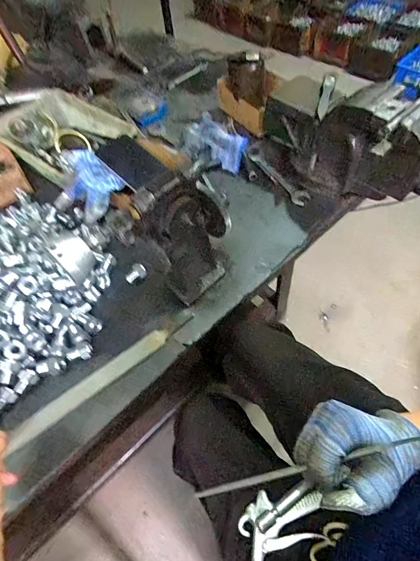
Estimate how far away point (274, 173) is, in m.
0.613
